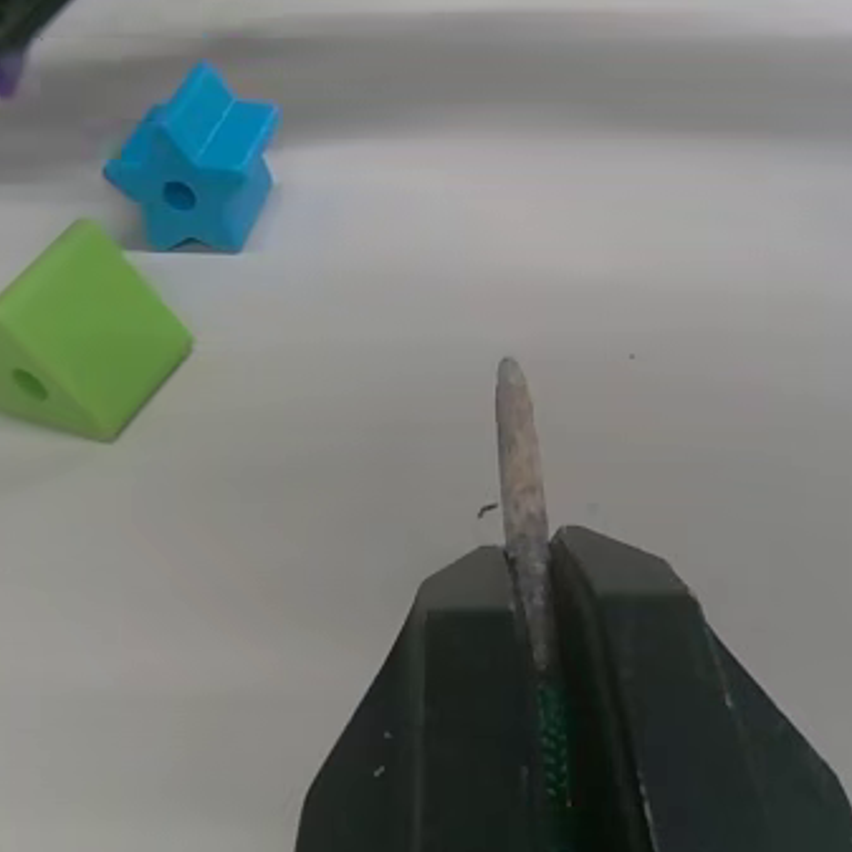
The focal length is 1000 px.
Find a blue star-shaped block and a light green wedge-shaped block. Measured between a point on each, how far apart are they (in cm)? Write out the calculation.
Blue star-shaped block: at (188, 165), depth: about 21.1 cm
Light green wedge-shaped block: at (82, 342), depth: about 18.4 cm
Difference across the image: about 4.3 cm
Depth difference = 21.1 - 18.4 = 2.7 cm
Straight-line distance = sqrt(difference across the image^2 + depth difference^2) = sqrt(4.3^2 + 2.7^2) = 5.1 cm
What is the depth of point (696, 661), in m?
0.072
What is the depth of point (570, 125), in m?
0.251
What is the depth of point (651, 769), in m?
0.064
